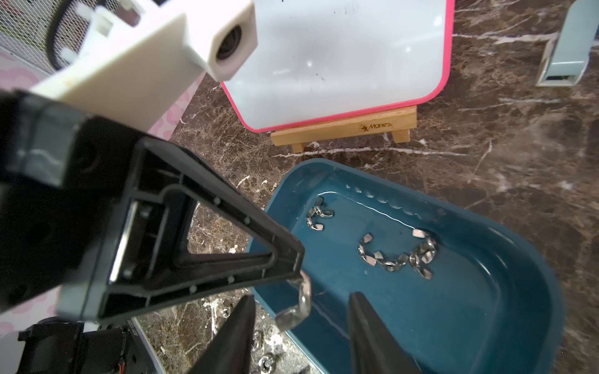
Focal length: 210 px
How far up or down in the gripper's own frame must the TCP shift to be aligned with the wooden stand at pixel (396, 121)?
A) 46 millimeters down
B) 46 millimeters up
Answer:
B
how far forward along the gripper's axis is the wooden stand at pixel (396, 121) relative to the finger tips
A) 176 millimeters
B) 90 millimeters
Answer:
A
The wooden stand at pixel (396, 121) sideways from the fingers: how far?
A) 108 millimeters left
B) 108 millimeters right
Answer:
B
